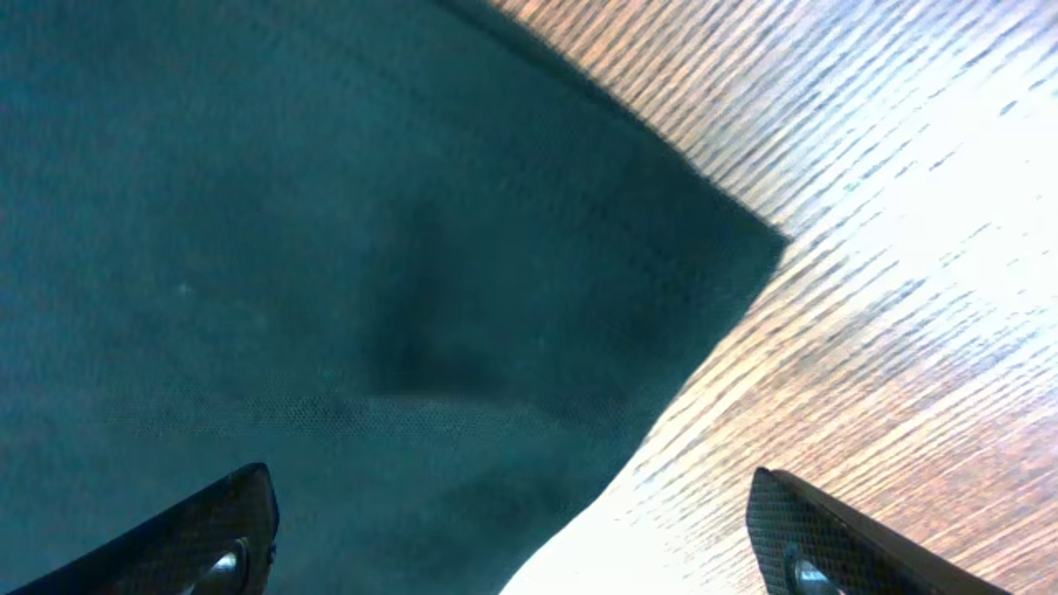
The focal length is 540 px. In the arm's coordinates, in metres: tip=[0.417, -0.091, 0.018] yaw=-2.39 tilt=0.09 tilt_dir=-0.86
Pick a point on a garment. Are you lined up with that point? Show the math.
Garment: pixel (381, 275)
Where the gripper would land: (523, 408)
Gap right in the picture ≈ -0.029 m
Gap up in the picture ≈ 0.032 m
Picture right, in the arm's axes = (cos(yaw), sin(yaw)) = (cos(-2.39), sin(-2.39)) = (-0.731, -0.683)
Picture up, in the arm's axes = (-sin(yaw), cos(yaw)) = (0.683, -0.731)
Move = gap right × picture right + gap up × picture up = -0.029 × (-0.731, -0.683) + 0.032 × (0.683, -0.731) = (0.043, -0.004) m
Target = tip + move = (0.417, -0.091) + (0.043, -0.004) = (0.460, -0.095) m
Length of the move = √(0.043² + (-0.004)²) = 0.043 m
Lined up (within 0.02 m)? 0.043 ≥ 0.02, so no
